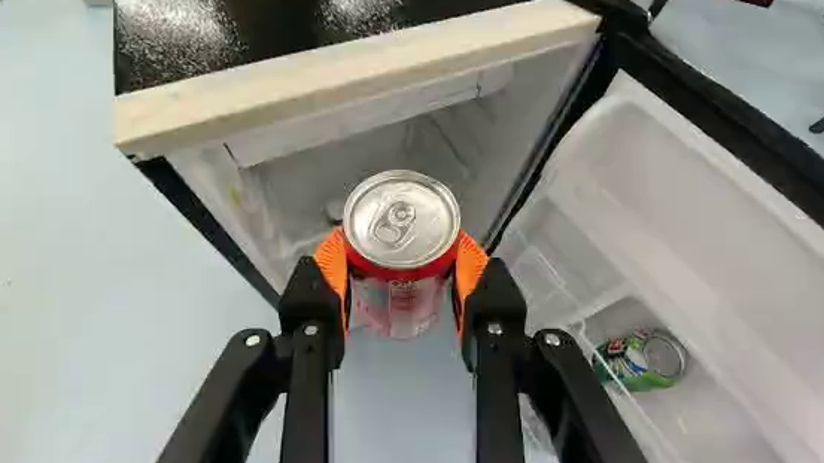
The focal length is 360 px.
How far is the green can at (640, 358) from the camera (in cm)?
44.3
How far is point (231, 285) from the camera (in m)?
0.986
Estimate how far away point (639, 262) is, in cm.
38.7
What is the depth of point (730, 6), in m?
2.016
